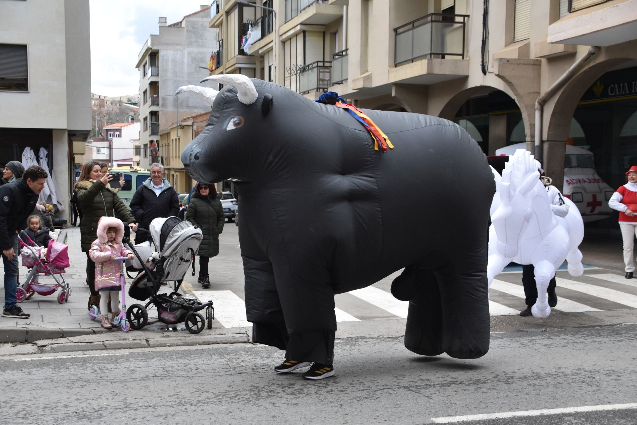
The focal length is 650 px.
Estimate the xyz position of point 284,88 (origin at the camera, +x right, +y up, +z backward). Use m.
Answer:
(-0.27, 0.98, -5.12)

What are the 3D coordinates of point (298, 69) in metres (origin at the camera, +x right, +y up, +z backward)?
(-0.79, 5.71, -25.91)

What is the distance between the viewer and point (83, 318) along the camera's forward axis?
25.6 feet

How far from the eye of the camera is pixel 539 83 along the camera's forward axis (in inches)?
541

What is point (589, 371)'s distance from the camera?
5.79 meters

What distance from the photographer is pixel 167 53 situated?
59.8 meters

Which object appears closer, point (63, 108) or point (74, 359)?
point (74, 359)

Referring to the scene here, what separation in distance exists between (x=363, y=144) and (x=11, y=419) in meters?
3.18

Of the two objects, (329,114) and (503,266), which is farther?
(503,266)

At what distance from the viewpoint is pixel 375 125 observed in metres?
5.16

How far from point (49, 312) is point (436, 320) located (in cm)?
488

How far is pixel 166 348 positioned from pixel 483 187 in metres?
3.70

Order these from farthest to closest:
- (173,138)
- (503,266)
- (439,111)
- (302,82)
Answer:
(173,138), (302,82), (439,111), (503,266)

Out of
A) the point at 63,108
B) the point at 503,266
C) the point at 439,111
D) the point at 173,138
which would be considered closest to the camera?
the point at 503,266

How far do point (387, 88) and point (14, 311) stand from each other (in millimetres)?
12795

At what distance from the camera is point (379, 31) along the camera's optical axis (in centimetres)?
1789

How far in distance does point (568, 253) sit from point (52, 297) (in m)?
7.02

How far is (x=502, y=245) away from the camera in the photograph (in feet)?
25.3

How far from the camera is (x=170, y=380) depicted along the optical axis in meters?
5.42

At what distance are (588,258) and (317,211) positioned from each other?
34.8 feet

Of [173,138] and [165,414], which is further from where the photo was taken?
[173,138]

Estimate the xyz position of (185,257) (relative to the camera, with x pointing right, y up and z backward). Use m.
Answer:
(-1.57, -0.53, -7.65)

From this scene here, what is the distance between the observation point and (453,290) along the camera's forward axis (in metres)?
5.54
